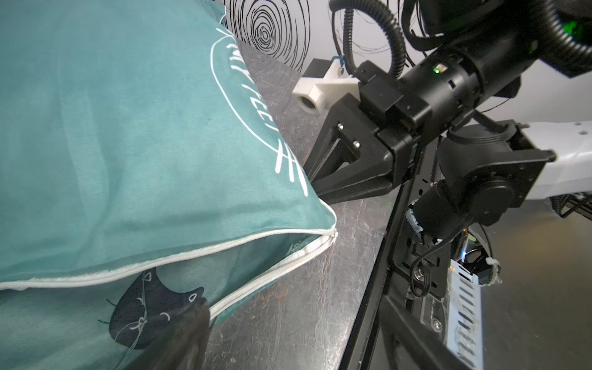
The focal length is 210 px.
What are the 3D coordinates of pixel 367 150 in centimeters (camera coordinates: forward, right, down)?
(16.4, 5.8, -2.6)

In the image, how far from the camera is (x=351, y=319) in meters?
0.211

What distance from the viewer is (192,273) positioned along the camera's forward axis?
0.201m

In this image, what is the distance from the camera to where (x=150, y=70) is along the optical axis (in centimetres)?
13.8

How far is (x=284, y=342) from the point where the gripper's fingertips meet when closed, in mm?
125

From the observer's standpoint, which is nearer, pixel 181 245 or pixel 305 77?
pixel 181 245

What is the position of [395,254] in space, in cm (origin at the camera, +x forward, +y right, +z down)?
(25.9, 12.7, 8.2)

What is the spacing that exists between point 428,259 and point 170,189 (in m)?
0.289

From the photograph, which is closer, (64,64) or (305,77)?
(64,64)

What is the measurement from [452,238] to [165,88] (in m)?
0.309

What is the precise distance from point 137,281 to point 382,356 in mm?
239

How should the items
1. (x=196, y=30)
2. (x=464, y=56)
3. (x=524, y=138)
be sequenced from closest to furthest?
1. (x=464, y=56)
2. (x=196, y=30)
3. (x=524, y=138)

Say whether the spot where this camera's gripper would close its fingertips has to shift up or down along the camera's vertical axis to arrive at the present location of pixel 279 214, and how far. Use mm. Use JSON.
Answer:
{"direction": "up", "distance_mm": 31}

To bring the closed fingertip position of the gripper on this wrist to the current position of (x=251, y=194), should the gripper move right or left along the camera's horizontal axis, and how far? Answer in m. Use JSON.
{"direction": "left", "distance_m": 0.029}

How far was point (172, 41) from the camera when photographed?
15.7 centimetres

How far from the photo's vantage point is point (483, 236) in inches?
12.69

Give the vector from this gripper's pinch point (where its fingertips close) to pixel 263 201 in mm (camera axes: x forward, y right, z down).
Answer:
(49, -22, -40)

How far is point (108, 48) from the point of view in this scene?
0.135 meters

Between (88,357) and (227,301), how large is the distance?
10.0 cm

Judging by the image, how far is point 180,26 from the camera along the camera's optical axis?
17.1 centimetres

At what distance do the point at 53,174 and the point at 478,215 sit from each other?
34.8 cm

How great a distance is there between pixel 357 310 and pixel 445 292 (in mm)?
118

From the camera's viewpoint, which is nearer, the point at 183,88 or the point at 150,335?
the point at 183,88

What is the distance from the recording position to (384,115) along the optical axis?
5.96 inches

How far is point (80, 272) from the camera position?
0.109m

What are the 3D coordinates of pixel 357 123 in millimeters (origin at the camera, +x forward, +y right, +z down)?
(174, 53, -49)

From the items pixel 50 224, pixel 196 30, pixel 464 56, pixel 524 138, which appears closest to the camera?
pixel 50 224
